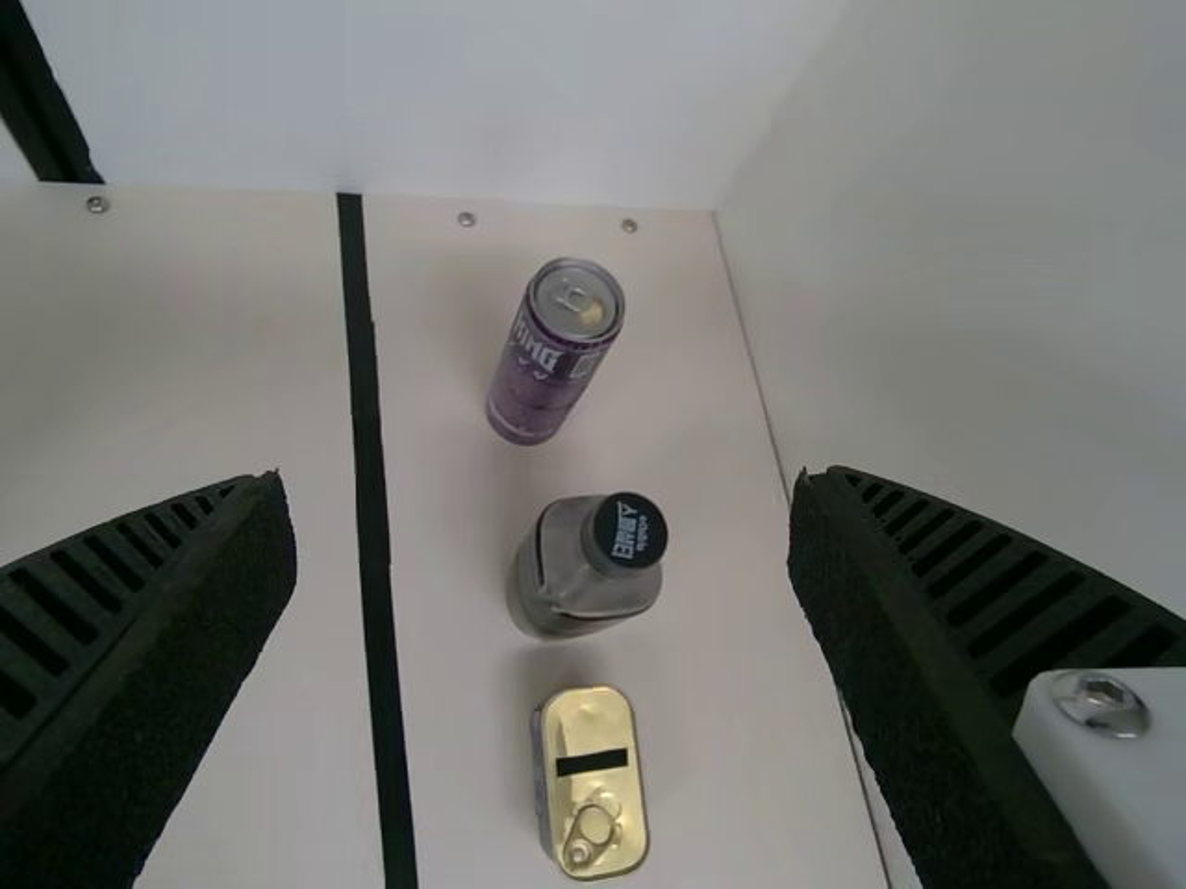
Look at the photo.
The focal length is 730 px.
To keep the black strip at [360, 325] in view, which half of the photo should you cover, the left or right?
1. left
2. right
2
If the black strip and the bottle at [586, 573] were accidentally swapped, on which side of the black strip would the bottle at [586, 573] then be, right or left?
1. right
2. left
2
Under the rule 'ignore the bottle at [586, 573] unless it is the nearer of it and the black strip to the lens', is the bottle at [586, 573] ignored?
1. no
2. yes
1
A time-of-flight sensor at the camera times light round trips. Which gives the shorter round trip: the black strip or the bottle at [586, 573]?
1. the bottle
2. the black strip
1
